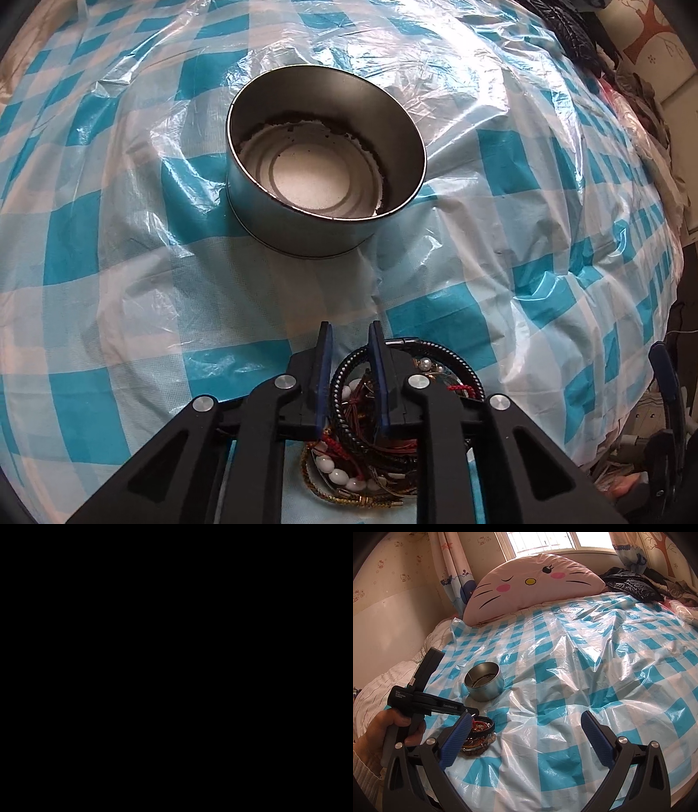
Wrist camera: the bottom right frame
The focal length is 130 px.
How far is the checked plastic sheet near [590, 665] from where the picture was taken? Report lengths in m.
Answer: 0.253 m.
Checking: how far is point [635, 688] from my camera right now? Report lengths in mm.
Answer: 180 mm.
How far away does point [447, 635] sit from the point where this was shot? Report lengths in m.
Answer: 0.714 m.
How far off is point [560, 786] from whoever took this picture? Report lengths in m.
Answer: 0.112 m.
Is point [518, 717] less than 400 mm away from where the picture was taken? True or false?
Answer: True.
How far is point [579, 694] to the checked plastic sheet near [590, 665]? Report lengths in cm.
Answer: 7.2 cm.
